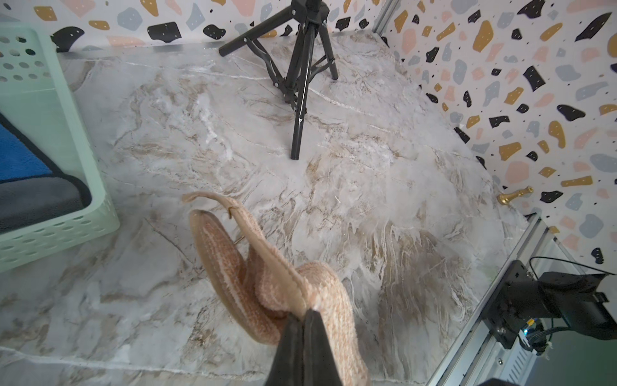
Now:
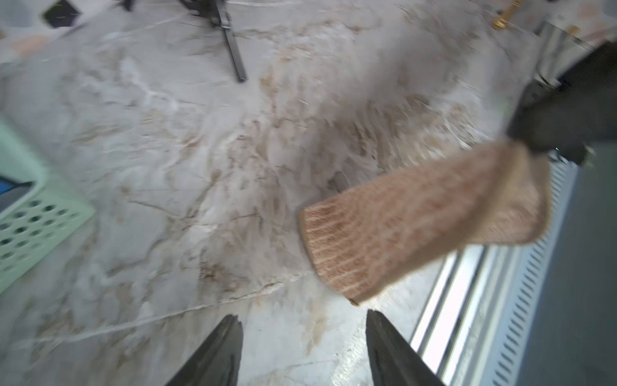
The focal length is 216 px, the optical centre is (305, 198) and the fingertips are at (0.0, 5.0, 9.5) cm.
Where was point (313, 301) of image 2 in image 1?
out of view
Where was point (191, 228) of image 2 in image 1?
[200, 282]
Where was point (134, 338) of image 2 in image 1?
[99, 382]
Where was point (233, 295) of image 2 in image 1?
[214, 369]
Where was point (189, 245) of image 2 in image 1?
[192, 298]
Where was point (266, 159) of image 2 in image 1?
[289, 240]
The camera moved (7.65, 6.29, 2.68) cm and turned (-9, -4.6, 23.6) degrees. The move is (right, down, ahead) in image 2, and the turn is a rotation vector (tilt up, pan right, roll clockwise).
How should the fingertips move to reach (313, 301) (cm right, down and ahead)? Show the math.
Match in image 1: out of view, so can't triangulate
Estimated depth ≈ 26.7 cm
Right of the camera ≈ 1.0 cm
Down from the camera ≈ 11.8 cm
Offset = (right, down, depth) - fingertips = (1.0, 11.8, 26.7) - (0.0, 5.0, 9.5) = (1.0, 6.8, 17.2) cm
Between the fingers? no
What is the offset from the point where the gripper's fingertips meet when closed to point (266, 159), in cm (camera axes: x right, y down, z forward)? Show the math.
Match in image 1: (289, 240)
Lens distortion: small
Without the rotation = (289, 240) rotated by (9, 4.6, -23.6) degrees = (317, 206)
Shift in x = 317 - 266 = 51 px
Pixels from centre = 317 - 305 = 12 px
Depth = (focal length · move right - pixels from centre · move ahead) / shift = (216 · 7.65 - 12 · 2.68) / 51 = (1652.4 - 32.16) / 51 = 1620.24 / 51 = 31.8 cm
Right of the camera ≈ -5.8 cm
Down from the camera ≈ -5.4 cm
Offset = (right, down, depth) - fingertips = (-5.8, -5.4, 31.8) - (0.0, 5.0, 9.5) = (-5.8, -10.4, 22.3) cm
Between the fingers? no
